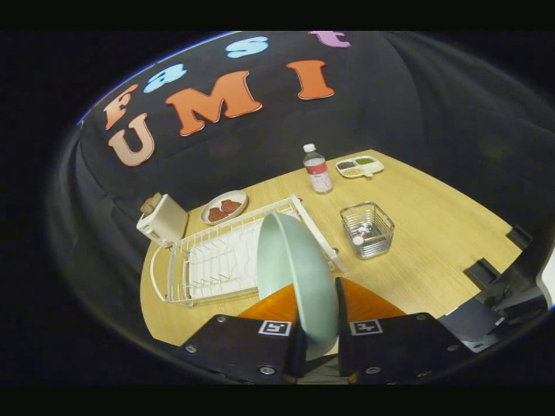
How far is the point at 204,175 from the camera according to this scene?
2.793ft

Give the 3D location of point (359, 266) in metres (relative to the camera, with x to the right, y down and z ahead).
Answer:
(0.161, 0.134, 0.336)

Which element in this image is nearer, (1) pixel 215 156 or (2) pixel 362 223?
(2) pixel 362 223

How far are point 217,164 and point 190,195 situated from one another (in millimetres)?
242

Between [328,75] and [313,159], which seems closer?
[313,159]

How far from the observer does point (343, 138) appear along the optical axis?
0.770m

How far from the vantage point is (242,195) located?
721 mm

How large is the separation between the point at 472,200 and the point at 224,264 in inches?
28.22

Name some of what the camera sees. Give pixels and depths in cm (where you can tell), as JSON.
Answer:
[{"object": "clear bottle", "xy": [317, 169]}, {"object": "small wire basket", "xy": [367, 229]}, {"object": "white wire dish rack", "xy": [219, 260]}, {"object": "pale green plate", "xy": [295, 271], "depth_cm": 9.4}, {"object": "wooden table", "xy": [439, 242], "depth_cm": 28.4}, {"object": "cream toaster", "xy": [162, 219], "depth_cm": 59.4}]

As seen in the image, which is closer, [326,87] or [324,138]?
[326,87]

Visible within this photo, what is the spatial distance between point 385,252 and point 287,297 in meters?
0.314

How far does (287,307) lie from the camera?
3.70 inches

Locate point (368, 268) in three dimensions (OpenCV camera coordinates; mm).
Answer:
(174, 139, 322)

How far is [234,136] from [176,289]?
683 millimetres

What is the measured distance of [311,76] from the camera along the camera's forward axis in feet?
1.902

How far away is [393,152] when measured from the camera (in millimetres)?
802

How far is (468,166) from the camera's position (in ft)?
1.706

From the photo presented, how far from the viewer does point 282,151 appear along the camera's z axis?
2.628 feet
